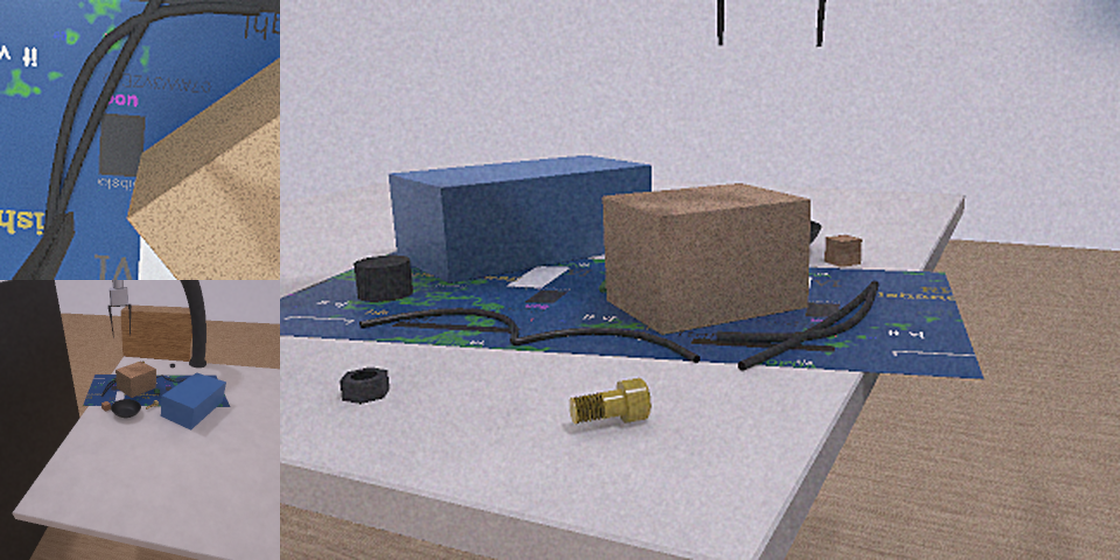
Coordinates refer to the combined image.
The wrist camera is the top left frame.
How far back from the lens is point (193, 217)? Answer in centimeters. 28.3 cm
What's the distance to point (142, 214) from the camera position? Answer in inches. 11.2 in
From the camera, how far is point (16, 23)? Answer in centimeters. 35.6 cm
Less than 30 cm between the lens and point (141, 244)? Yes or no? no
